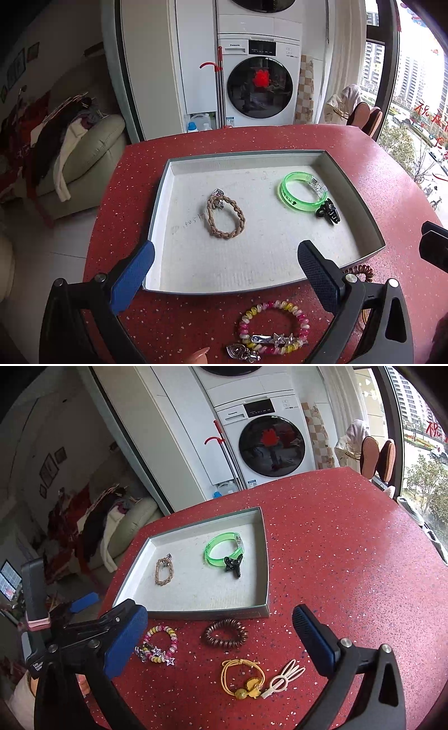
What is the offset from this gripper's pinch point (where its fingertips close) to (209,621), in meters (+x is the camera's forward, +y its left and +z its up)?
(0.107, 0.015, -0.055)

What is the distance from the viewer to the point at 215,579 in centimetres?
28.3

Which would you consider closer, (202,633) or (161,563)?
(202,633)

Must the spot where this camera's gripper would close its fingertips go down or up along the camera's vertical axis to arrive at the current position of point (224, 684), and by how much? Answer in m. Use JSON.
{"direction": "down", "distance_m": 0.109}

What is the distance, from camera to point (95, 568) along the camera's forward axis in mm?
1100

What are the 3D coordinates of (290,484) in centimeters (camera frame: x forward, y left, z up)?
(40.9, -19.3, 19.8)

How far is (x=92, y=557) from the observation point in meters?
1.031

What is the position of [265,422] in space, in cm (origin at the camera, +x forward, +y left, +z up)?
(88.4, -32.1, 93.6)

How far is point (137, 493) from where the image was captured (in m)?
1.213

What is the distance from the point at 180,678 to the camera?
187 mm

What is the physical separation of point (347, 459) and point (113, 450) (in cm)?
232.7

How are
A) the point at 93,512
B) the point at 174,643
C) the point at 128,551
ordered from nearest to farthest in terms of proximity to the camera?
the point at 174,643, the point at 128,551, the point at 93,512

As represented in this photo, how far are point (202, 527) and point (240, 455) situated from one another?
3.332 ft

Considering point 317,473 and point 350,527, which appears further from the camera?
point 317,473

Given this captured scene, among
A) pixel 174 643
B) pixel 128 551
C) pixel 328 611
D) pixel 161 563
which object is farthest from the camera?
pixel 128 551

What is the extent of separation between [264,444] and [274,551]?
3.641 feet

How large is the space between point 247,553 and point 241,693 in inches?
8.61

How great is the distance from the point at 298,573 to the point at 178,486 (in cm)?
104.8

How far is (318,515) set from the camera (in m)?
0.294

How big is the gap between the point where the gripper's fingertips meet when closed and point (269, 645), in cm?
10.4

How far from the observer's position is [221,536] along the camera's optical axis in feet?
1.105

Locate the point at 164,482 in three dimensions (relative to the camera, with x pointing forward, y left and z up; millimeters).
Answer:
(1046, 369, 510)

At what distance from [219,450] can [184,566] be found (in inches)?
44.70

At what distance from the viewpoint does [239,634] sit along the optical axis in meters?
0.200

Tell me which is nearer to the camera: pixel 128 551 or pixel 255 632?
pixel 255 632

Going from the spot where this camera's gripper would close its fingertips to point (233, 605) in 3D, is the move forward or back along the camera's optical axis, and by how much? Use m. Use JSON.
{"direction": "forward", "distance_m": 0.108}

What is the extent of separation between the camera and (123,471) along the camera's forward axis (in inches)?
49.04
